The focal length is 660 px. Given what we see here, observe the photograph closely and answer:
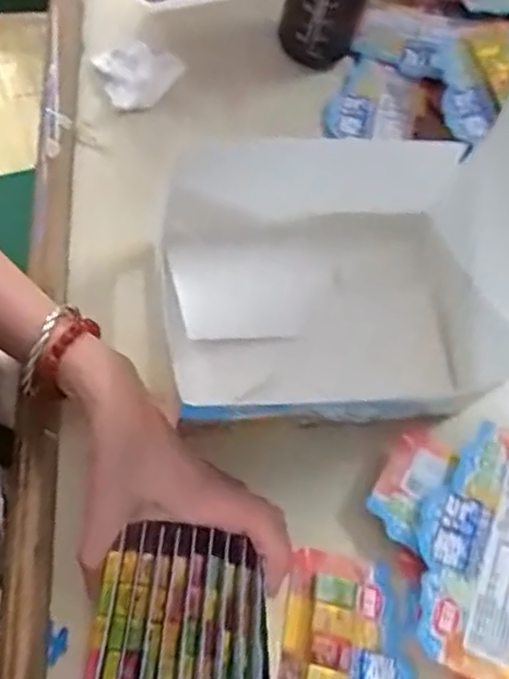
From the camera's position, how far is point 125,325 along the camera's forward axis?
50.5cm

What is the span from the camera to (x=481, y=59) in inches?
20.60

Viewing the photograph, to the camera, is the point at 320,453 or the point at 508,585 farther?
the point at 320,453

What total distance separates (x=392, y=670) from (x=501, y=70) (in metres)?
0.441

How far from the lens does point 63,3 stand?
1.896ft

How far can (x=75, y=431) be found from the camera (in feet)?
1.441

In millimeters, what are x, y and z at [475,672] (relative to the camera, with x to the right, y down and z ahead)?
(124, 188, 394)

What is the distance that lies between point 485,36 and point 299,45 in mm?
151

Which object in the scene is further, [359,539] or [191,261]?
[191,261]

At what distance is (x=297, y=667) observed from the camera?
40.8 cm

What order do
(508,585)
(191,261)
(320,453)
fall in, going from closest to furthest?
(508,585) → (320,453) → (191,261)

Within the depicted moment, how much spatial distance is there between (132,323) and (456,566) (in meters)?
0.272

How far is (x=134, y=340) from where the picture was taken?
19.44 inches

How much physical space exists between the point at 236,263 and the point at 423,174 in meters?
0.154

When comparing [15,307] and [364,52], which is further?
[364,52]

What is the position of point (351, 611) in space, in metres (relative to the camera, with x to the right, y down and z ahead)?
(0.058, 0.166, 0.420)

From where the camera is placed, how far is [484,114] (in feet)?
1.703

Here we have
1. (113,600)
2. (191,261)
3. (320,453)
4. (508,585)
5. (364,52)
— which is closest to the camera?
(113,600)

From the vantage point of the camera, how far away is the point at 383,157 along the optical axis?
17.94 inches

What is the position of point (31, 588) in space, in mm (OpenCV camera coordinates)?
(-134, 149, 396)

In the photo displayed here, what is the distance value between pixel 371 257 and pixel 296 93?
167 mm

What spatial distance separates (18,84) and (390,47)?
40.62 inches

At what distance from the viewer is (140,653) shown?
0.363 m
